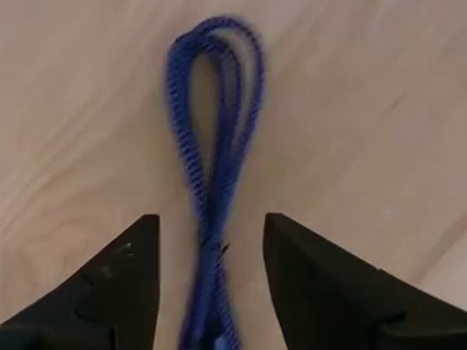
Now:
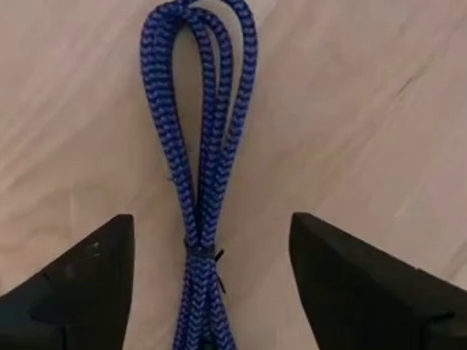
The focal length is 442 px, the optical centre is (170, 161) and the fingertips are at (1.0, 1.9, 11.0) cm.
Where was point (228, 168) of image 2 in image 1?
[237, 175]
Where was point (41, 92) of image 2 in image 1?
[77, 100]
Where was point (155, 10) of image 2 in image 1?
[176, 40]
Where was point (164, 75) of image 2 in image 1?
[182, 97]
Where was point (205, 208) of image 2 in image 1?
[216, 207]
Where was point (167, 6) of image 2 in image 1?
[187, 36]
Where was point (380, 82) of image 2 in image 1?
[376, 97]
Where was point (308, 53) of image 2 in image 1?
[312, 73]
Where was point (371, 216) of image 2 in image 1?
[361, 213]
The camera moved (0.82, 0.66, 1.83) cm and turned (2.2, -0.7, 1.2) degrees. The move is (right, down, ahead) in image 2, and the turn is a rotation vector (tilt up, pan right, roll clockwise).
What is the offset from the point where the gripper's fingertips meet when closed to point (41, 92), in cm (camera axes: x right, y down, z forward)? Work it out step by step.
Match in image 1: (77, 100)
Lens distortion: small
With the camera's turn undone = (77, 100) rotated by (-2.2, 0.7, -1.2) degrees = (82, 119)
Shift in x = 82 - 41 = 41 px
Pixels from centre = 82 - 170 = -88 px
Depth = (focal length × move right - pixels from centre × move ahead) / shift = (442 × 0.82 - (-88) × 1.83) / 41 = (362.44 - (-161.04)) / 41 = 523.48 / 41 = 12.8 cm
Right of the camera = (x - centre x) × depth / focal length = (41 - 170) × 12.8 / 442 = -3.7 cm
Down from the camera = (y - centre y) × depth / focal length = (92 - 161) × 12.8 / 442 = -2.0 cm
Offset = (right, down, depth) - fingertips = (-3.7, -2.0, 12.8) - (1.0, 1.9, 11.0) = (-4.7, -3.9, 1.8) cm
Would the fingertips close on that exact spot? no
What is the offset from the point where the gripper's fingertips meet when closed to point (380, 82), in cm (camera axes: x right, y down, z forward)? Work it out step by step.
Match in image 1: (376, 97)
Lens distortion: small
With the camera's turn undone = (376, 97) rotated by (-2.2, 0.7, -1.2) degrees = (380, 110)
Shift in y = 110 - 82 = 28 px
Pixels from centre = 110 - 161 = -51 px
Depth = (focal length × move down - pixels from centre × move ahead) / shift = (442 × 0.66 - (-51) × 1.83) / 28 = (291.72 - (-93.33)) / 28 = 385.05 / 28 = 13.8 cm
Right of the camera = (x - centre x) × depth / focal length = (380 - 170) × 13.8 / 442 = 6.6 cm
Down from the camera = (y - centre y) × depth / focal length = (82 - 161) × 13.8 / 442 = -2.5 cm
Offset = (right, down, depth) - fingertips = (6.6, -2.5, 13.8) - (1.0, 1.9, 11.0) = (5.6, -4.4, 2.8) cm
Would the fingertips close on that exact spot? no
